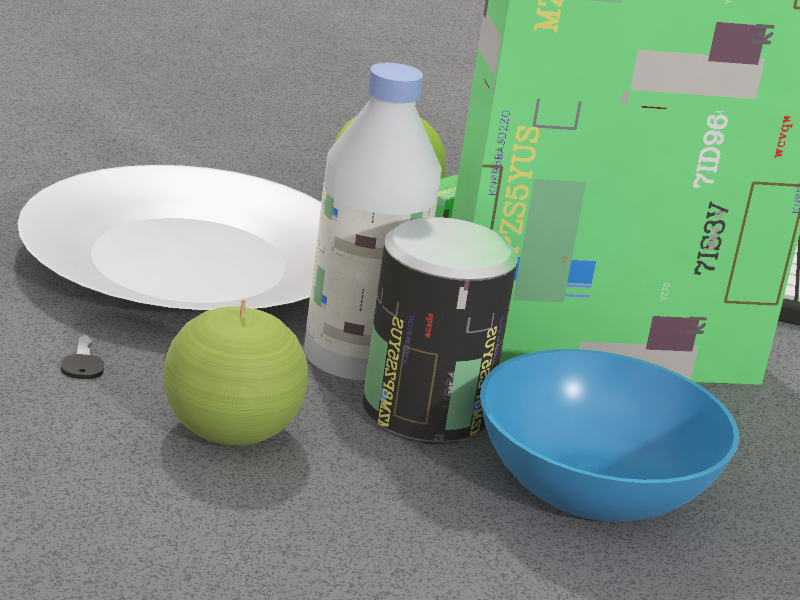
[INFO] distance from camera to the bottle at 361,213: 1.014 m
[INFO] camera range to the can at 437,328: 0.968 m
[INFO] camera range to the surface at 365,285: 1.032 m
